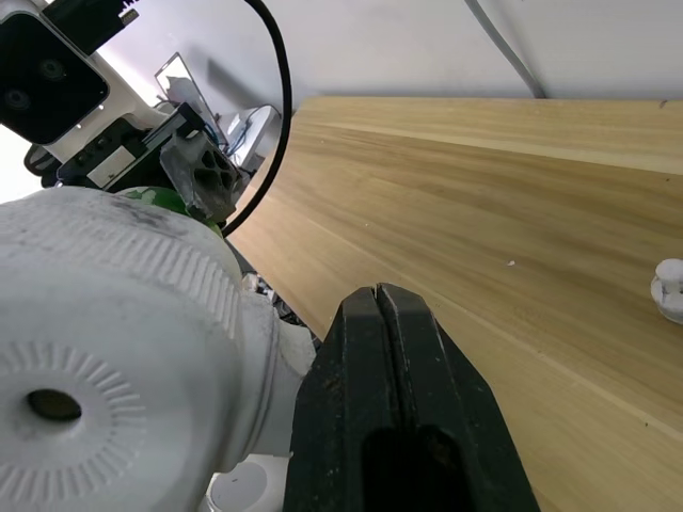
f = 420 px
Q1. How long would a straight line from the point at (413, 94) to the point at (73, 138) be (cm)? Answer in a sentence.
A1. It comes to 45.0 cm.

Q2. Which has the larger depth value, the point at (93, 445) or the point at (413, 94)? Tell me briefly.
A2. Probably the point at (413, 94).

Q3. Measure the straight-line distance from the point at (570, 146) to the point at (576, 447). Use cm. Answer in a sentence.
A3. They're about 23.5 cm apart.

